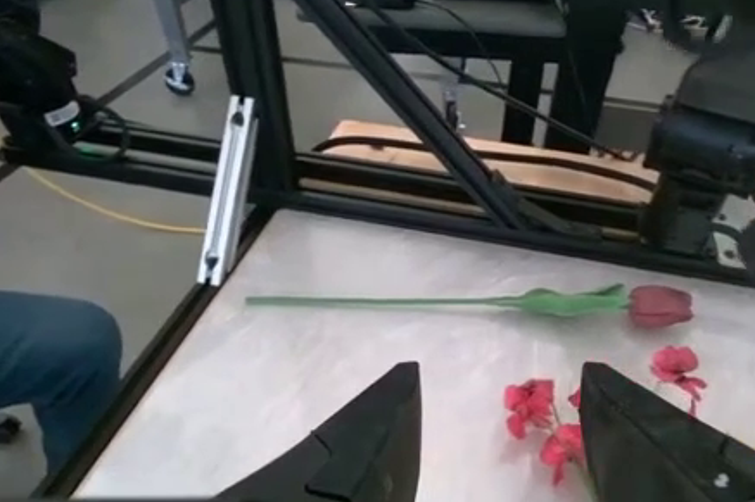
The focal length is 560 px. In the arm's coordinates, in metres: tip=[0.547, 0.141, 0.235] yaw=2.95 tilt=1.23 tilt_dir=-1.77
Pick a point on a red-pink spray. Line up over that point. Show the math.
Red-pink spray: pixel (543, 420)
Going straight down, the gripper lands: below the picture
Error right in the picture ≈ 0.056 m
Error up in the picture ≈ 0.145 m
Picture right, in the arm's axes = (cos(yaw), sin(yaw)) = (cos(2.95), sin(2.95)) = (-0.982, 0.190)
Picture up, in the arm's axes = (-sin(yaw), cos(yaw)) = (-0.190, -0.982)
Move = error right × picture right + error up × picture up = 0.056 × (-0.982, 0.190) + 0.145 × (-0.190, -0.982) = (-0.083, -0.132) m
Goal = tip + move = (0.547, 0.141) + (-0.083, -0.132) = (0.464, 0.009) m
Distance to move = √((-0.083)² + (-0.132)²) = 0.156 m
Lined up before moving (within 0.02 m)? 0.156 ≥ 0.02, so no
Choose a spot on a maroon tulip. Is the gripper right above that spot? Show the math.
Maroon tulip: pixel (660, 304)
Going straight down, the gripper lands: below the picture
Error right in the picture ≈ 0.157 m
Error up in the picture ≈ 0.245 m
Picture right, in the arm's axes = (cos(yaw), sin(yaw)) = (cos(2.95), sin(2.95)) = (-0.982, 0.190)
Picture up, in the arm's axes = (-sin(yaw), cos(yaw)) = (-0.190, -0.982)
Move = error right × picture right + error up × picture up = 0.157 × (-0.982, 0.190) + 0.245 × (-0.190, -0.982) = (-0.201, -0.211) m
Goal = tip + move = (0.547, 0.141) + (-0.201, -0.211) = (0.346, -0.070) m
Distance to move = √((-0.201)² + (-0.211)²) = 0.291 m
Lined up (within 0.02 m)? 0.291 ≥ 0.02, so no
